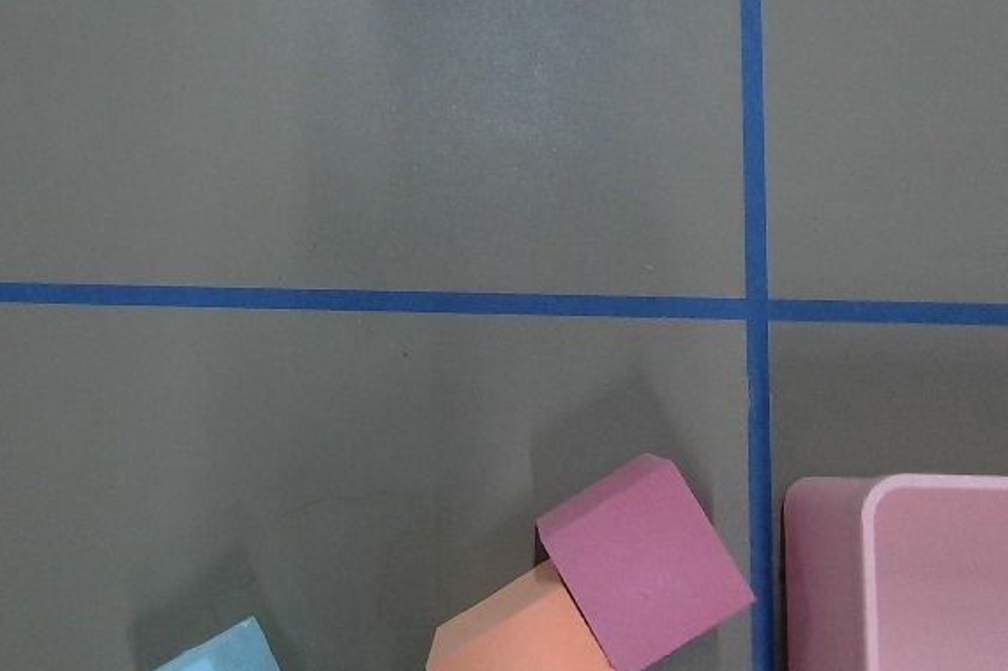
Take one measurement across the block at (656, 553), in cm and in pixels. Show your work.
True span: about 6.0 cm
Edges: (578, 601), (709, 522)
Span in pixels = sqrt((709 - 578)^2 + (601 - 522)^2) = 153 px
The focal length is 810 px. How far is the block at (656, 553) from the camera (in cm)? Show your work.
Distance from the camera = focal length * true span / span in pixels = 810 * 6.0 / 153 = 31.8 cm
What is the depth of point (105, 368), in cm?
39.9
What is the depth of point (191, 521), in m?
0.387
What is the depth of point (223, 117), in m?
0.414
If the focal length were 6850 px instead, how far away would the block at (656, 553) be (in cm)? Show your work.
Distance from the camera = focal length * true span / span in pixels = 6850 * 6.0 / 153 = 268.6 cm
